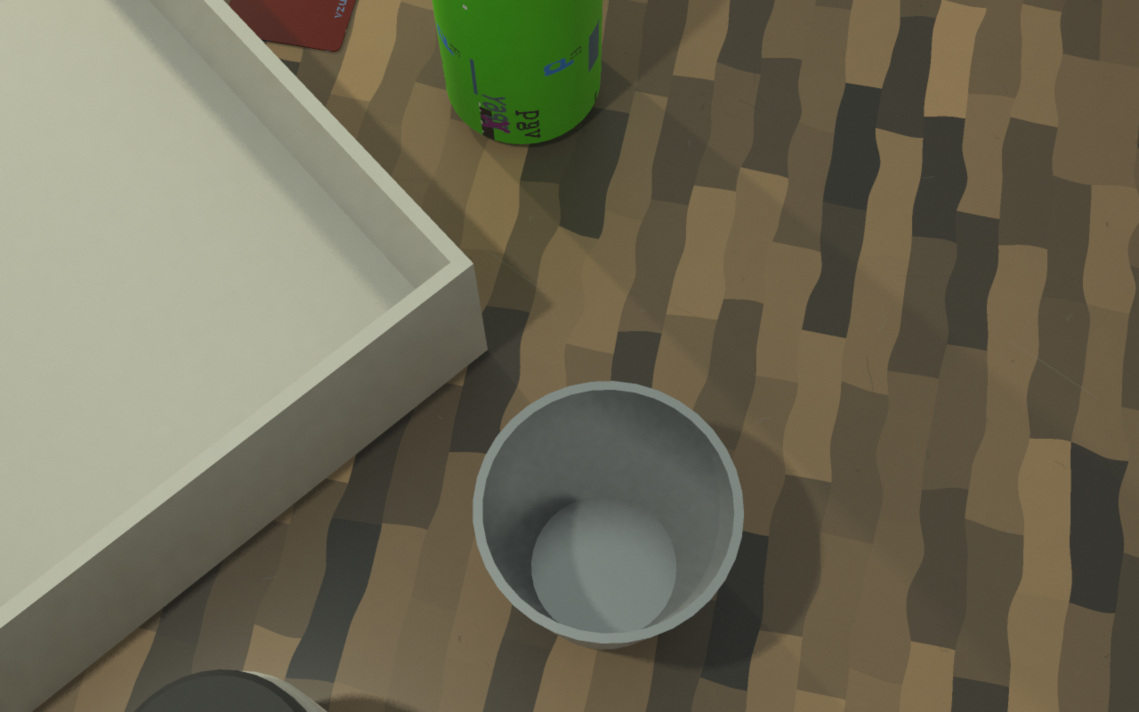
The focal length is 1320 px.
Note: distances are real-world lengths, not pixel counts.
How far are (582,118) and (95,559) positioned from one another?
0.858 ft

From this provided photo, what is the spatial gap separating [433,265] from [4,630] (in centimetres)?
18.3

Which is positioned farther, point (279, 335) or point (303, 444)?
point (279, 335)

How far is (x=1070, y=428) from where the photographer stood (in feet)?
1.65

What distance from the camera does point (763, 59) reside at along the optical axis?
0.57 m

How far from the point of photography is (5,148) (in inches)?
21.68

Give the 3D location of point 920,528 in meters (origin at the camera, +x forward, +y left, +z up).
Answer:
(0.489, -0.130, -0.064)

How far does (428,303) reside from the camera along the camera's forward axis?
447mm

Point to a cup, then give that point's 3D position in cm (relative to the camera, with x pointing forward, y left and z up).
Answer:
(608, 513), at (48.8, -1.4, -5.8)

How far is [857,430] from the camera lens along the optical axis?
504 mm

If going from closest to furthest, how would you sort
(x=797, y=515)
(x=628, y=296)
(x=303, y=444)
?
(x=303, y=444) → (x=797, y=515) → (x=628, y=296)

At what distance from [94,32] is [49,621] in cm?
27.3

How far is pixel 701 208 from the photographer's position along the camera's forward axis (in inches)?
21.30

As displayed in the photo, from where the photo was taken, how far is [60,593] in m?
0.41

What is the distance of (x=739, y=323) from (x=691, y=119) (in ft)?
0.31

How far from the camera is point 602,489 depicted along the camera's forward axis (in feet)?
1.59

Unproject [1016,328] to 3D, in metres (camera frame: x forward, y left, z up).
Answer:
(0.519, -0.176, 0.011)

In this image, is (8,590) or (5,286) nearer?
(8,590)
